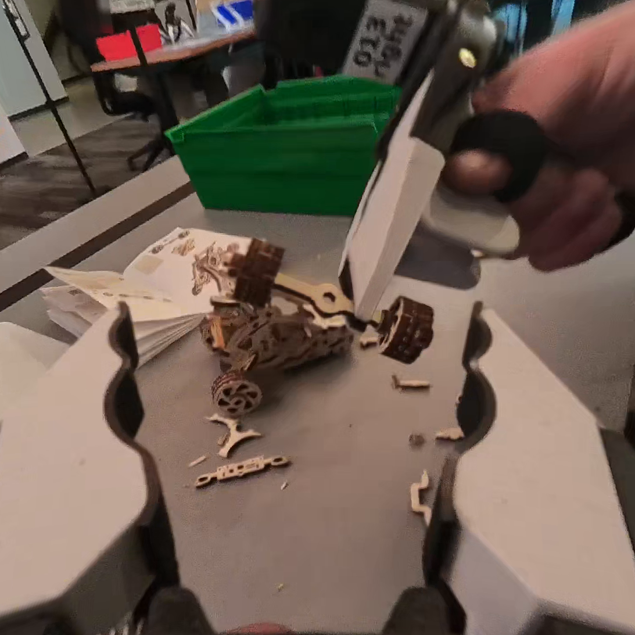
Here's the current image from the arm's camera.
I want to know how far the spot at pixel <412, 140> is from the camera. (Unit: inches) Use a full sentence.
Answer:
The distance from the camera to the spot at pixel <412, 140> is 6.5 inches.
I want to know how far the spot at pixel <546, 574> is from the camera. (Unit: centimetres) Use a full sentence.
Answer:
Looking through the camera, the spot at pixel <546, 574> is about 6.1 centimetres away.
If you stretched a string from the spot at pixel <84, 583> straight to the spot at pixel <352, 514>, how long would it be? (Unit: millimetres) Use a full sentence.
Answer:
The distance of the spot at pixel <84, 583> from the spot at pixel <352, 514> is about 199 millimetres.
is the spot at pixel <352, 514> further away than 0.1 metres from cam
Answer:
yep
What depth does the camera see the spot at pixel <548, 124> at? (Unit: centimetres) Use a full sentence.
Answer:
From where the picture was taken, the spot at pixel <548, 124> is about 19.2 centimetres away.
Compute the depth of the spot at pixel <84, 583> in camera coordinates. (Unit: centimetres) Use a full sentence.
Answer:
Seen from the camera, the spot at pixel <84, 583> lies at a depth of 5.8 centimetres.
